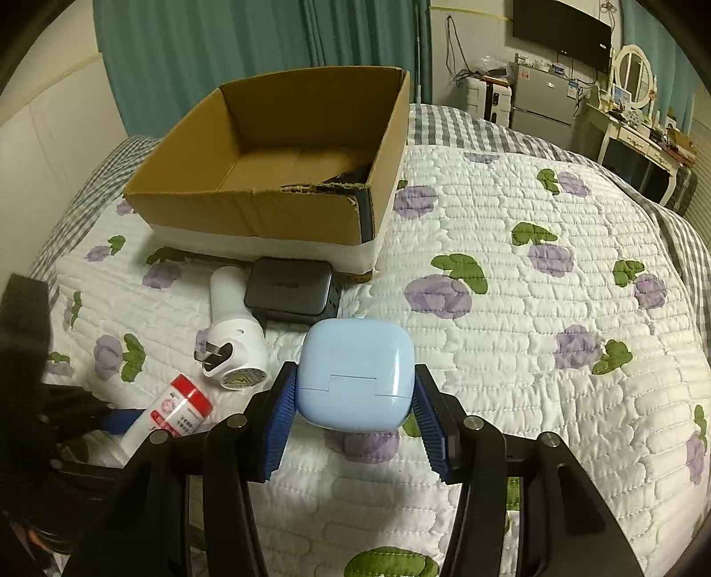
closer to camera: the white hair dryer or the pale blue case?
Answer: the pale blue case
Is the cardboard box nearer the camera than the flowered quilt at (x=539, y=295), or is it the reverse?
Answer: the flowered quilt
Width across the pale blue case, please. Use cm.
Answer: ~4.7 cm
